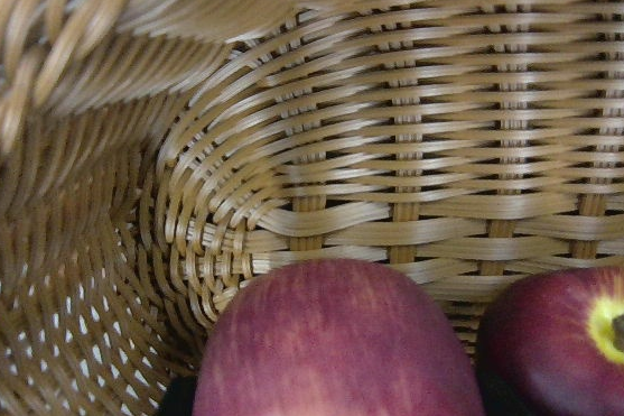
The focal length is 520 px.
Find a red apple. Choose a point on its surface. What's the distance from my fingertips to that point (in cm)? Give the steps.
Where the fingertips would meet: at (332, 394), depth ≈ 16.0 cm
Red apple: at (337, 370), depth ≈ 11.8 cm
Ahead = object depth − fingertip depth = 11.8 − 16.0 = -4.2 cm
Right of the fingertips ≈ -0.2 cm
Down from the fingertips ≈ -2.1 cm
Straight-line distance = √(ahead² + right² + down²) = √((-4.2)² + (-0.2)² + (-2.1)²) = 4.7 cm
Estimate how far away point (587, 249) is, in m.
0.186
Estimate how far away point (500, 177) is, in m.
0.173
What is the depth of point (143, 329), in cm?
18.6
